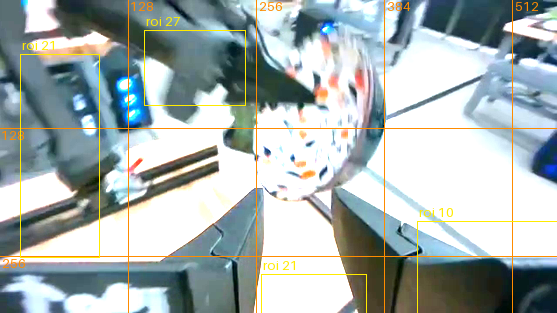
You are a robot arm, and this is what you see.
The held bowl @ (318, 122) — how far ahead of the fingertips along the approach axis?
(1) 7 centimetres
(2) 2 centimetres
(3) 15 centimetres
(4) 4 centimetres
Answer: (3) 15 centimetres
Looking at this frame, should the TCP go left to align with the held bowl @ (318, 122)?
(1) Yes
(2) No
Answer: (2) No
